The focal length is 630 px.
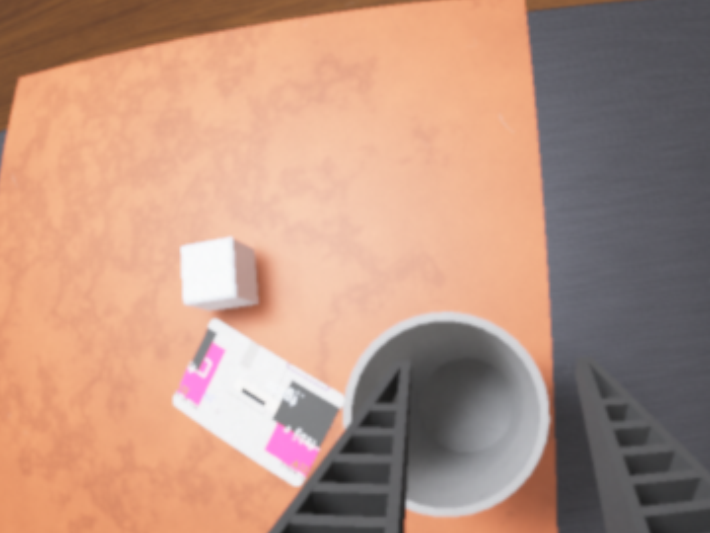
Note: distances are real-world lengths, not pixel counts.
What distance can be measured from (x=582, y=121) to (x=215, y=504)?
0.280 metres

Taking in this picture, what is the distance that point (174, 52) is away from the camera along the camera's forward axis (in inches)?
14.99

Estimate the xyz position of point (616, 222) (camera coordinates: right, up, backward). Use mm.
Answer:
(128, 21, -290)

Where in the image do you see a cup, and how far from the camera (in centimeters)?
(460, 409), 29.1 centimeters

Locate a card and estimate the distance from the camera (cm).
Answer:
(257,401), 32.3 cm

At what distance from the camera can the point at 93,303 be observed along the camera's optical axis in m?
0.363

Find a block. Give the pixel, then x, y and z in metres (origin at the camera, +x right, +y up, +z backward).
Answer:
[219, 275], at (-0.067, -0.005, -0.308)

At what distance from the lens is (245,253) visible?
12.79 inches

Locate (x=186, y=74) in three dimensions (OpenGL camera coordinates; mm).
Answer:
(-108, 118, -374)

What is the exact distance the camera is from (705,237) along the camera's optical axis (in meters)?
0.276

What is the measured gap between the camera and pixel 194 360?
13.25 inches

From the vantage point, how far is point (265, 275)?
33.5cm

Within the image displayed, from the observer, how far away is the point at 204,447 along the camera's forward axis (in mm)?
327

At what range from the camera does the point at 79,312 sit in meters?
0.364
